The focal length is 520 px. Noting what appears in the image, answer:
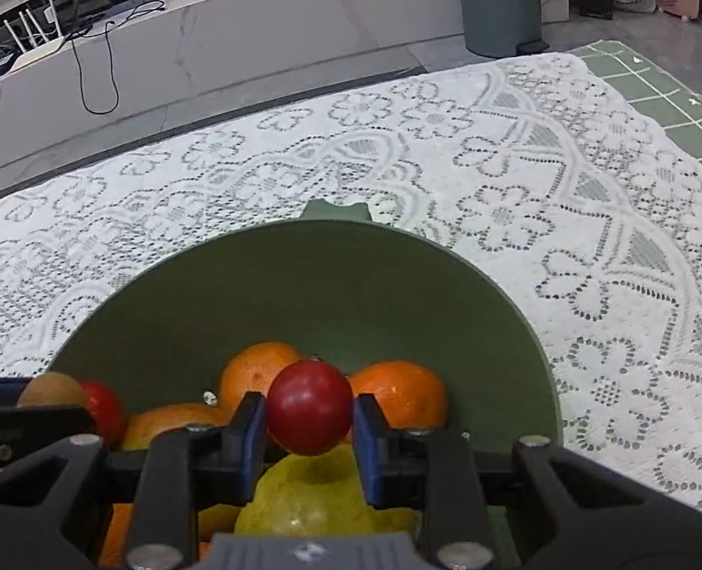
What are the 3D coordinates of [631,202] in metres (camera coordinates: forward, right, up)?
(0.324, 0.193, 0.055)

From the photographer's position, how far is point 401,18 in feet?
5.058

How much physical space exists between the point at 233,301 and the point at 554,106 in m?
0.335

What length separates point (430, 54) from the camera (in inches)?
59.96

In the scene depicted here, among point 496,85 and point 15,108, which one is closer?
point 496,85

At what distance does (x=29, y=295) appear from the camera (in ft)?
1.205

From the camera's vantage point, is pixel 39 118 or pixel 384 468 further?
pixel 39 118

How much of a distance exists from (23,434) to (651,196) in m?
0.383

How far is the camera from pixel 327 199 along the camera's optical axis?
38.1cm

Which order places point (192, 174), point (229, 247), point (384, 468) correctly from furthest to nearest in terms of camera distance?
1. point (192, 174)
2. point (229, 247)
3. point (384, 468)

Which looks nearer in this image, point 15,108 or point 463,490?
point 463,490

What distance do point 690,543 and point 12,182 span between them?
1898 mm

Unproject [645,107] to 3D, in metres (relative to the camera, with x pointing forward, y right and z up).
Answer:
(0.407, 0.270, 0.158)

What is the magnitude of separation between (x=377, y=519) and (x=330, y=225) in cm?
12.4

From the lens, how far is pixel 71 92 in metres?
1.479

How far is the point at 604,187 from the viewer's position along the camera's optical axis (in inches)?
13.33

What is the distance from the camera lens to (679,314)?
257mm

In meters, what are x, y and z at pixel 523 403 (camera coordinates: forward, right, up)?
(0.173, 0.060, -0.041)

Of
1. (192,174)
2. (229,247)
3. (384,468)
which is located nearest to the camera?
(384,468)

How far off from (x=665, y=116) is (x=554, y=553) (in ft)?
1.514

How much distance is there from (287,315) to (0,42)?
1.979 meters

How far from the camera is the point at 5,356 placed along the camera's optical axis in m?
0.323

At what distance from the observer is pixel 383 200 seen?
1.199 ft
